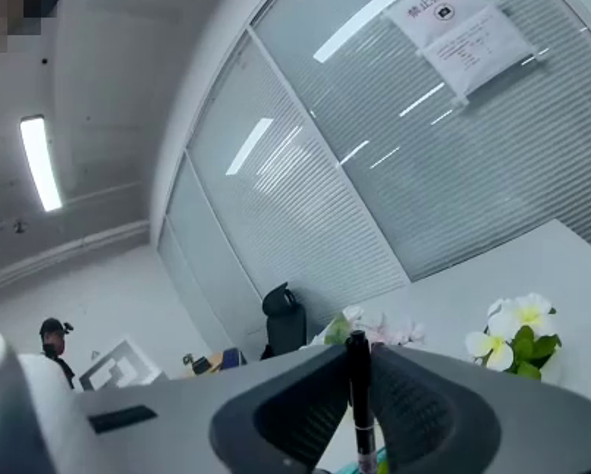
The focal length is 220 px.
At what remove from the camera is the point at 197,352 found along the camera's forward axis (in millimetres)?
3031

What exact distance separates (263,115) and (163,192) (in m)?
1.819

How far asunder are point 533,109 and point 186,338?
399.9cm

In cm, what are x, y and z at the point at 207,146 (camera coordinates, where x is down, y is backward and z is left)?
(-64.9, -158.5, 66.2)

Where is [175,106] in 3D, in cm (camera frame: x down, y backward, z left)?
(-113.0, -181.1, 112.6)

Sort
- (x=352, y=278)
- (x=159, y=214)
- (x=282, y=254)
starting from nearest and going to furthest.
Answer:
(x=352, y=278) → (x=282, y=254) → (x=159, y=214)

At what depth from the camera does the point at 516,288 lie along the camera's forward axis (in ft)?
1.060

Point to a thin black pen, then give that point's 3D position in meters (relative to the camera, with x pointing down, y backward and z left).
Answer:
(357, 408), at (0.093, -0.099, -0.028)

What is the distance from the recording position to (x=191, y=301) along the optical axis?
285.8 centimetres

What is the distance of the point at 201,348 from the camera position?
308.1cm

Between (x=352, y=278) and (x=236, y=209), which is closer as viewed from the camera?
(x=352, y=278)

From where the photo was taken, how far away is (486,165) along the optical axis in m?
0.534

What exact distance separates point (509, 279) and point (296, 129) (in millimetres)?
1029

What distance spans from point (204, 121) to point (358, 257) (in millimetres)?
1467

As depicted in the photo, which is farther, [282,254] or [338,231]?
[282,254]

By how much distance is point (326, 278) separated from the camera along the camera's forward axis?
1145 millimetres

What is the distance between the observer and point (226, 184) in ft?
4.990

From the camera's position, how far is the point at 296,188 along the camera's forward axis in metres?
1.107
